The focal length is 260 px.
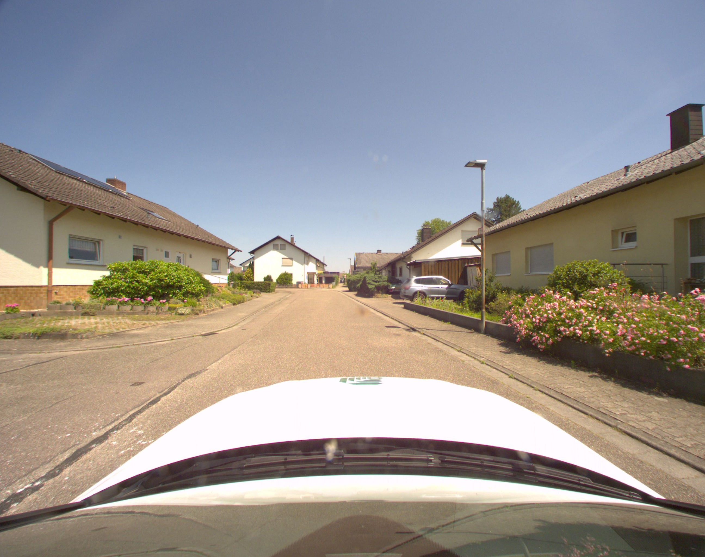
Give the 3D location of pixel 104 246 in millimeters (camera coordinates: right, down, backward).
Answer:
(-11518, -1373, -11991)

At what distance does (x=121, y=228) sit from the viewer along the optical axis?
1284 cm

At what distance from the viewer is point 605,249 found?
833cm

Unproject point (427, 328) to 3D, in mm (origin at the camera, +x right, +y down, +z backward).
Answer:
(2199, 1609, -8314)

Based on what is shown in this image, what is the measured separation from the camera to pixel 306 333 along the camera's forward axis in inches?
294

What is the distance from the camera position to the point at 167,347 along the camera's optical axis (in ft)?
20.1

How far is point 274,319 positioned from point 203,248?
13189mm

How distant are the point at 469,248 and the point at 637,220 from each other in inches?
595

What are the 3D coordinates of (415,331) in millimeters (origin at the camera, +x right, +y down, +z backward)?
(1786, 1653, -8150)

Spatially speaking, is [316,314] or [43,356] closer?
[43,356]

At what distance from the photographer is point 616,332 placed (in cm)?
420

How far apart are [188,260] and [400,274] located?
18.2m

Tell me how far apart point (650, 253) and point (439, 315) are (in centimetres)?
599

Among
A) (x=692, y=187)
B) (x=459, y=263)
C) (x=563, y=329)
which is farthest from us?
(x=459, y=263)

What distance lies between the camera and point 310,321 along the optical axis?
379 inches

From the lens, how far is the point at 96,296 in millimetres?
10318

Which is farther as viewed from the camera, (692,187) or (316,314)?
(316,314)

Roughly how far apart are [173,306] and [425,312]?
1042cm

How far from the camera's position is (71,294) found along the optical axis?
34.8 feet

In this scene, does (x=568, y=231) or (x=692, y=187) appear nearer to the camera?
(x=692, y=187)

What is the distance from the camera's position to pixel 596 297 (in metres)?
4.95

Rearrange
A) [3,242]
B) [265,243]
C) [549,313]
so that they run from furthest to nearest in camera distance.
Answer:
[265,243], [3,242], [549,313]

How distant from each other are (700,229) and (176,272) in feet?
57.1
